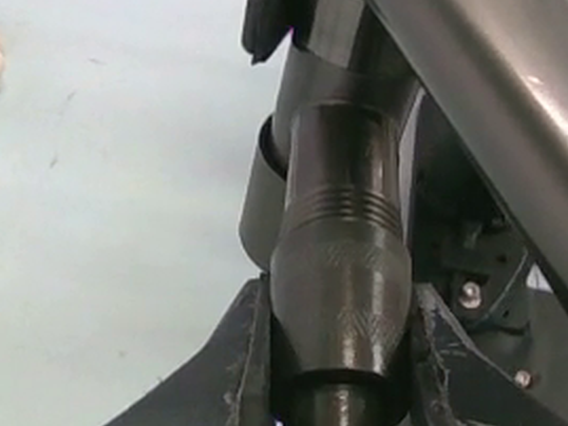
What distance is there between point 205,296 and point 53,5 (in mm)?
287

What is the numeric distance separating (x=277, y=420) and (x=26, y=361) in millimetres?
313

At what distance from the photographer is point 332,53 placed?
0.459 ft

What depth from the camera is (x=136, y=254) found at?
460mm

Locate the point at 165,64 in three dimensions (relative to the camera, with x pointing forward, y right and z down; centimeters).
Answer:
(58.2, -8.1, -10.4)

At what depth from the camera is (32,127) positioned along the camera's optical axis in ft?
1.705

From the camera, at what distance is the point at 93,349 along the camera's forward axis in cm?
41.5

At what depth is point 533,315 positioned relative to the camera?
1.500 ft

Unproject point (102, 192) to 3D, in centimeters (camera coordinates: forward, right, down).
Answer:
(48.9, -10.4, -1.2)

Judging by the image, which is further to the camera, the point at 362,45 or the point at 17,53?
the point at 17,53

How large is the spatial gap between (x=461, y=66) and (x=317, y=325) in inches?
1.63

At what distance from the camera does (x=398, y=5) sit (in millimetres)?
114

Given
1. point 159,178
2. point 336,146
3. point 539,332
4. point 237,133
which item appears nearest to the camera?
point 336,146

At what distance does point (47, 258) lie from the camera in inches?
17.74

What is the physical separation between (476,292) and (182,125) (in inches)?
8.52

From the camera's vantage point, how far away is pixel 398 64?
14.0 centimetres

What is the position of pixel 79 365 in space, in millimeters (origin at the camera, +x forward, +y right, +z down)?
(407, -98, 73)

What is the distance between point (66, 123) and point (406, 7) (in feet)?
1.449

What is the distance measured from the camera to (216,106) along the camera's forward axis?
0.558 metres

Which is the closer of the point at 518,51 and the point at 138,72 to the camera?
the point at 518,51

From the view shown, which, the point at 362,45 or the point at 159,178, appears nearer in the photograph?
the point at 362,45

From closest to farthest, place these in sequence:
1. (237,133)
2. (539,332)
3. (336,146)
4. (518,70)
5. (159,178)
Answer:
1. (518,70)
2. (336,146)
3. (539,332)
4. (159,178)
5. (237,133)

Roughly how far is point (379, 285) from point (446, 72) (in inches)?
1.30
